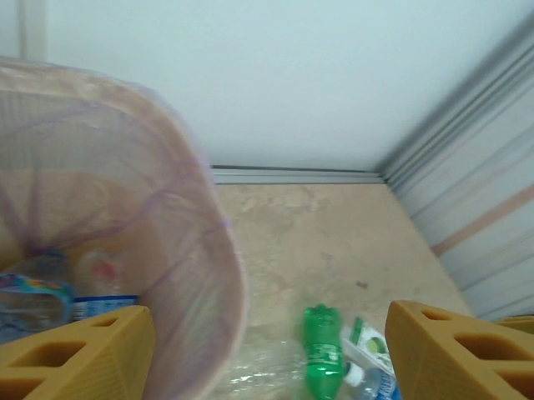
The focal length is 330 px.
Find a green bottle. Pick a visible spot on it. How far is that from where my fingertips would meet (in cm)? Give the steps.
Where the fingertips would meet: pixel (266, 316), depth ≈ 9.4 cm
Green bottle: pixel (325, 371), depth ≈ 46.3 cm
Forward = object depth - fingertip depth = 46.3 - 9.4 = 36.9 cm
Right of the fingertips ≈ 8.8 cm
Down from the fingertips ≈ 21.4 cm
Straight-line distance = √(forward² + right² + down²) = √(36.9² + 8.8² + 21.4²) = 43.6 cm
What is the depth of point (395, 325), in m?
0.088
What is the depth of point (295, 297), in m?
0.583
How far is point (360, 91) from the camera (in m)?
0.745
